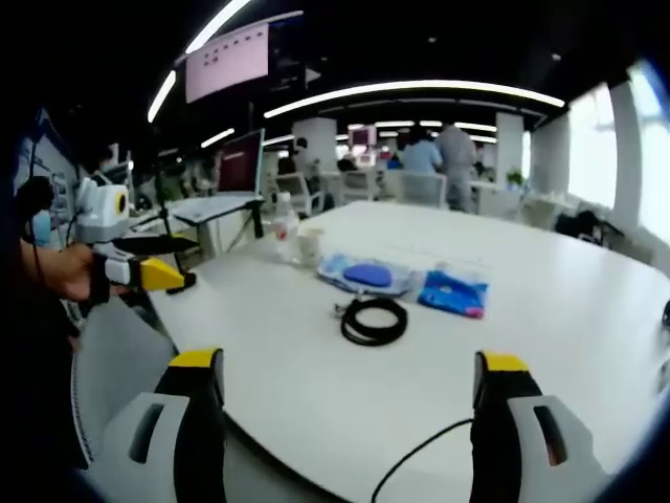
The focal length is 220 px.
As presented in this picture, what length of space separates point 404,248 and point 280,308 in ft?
1.291

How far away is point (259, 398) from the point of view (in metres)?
0.219

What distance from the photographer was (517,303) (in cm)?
34.9

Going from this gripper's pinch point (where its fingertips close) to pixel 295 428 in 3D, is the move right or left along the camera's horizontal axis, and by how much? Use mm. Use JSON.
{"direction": "left", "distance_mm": 66}

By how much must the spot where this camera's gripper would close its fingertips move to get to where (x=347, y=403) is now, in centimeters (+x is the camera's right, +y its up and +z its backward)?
(-0.9, -11.8, -9.1)

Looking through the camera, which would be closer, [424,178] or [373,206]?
[373,206]

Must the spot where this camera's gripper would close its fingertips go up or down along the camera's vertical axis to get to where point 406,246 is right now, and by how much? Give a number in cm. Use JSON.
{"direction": "up", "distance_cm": 8.2}

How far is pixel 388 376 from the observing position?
0.252 m

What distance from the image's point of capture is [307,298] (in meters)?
0.425

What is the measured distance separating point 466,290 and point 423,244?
0.968 ft

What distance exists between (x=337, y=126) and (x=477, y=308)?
613.1 cm

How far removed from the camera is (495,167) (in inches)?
166.99

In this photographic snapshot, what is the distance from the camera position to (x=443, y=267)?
0.398 meters

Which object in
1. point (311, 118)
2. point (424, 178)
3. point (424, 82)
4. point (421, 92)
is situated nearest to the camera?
point (424, 178)

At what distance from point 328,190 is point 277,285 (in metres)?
3.430

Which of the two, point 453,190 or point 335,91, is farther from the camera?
point 335,91

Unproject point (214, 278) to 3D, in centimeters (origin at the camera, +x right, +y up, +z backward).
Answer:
(-33.9, -5.8, -50.1)

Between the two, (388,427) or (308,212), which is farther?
(308,212)

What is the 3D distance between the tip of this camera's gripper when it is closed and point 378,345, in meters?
0.195

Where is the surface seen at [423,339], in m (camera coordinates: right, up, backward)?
(0.120, -0.127, -0.308)

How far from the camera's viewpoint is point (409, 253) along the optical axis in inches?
23.52

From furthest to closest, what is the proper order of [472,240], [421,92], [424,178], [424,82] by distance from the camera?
[421,92] > [424,82] > [424,178] > [472,240]

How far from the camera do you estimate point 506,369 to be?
0.069 metres

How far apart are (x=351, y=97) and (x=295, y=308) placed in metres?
5.656

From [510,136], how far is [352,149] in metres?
4.080

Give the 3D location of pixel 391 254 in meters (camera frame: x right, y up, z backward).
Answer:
(0.125, 0.004, -0.597)

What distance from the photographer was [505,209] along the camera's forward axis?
2.478m
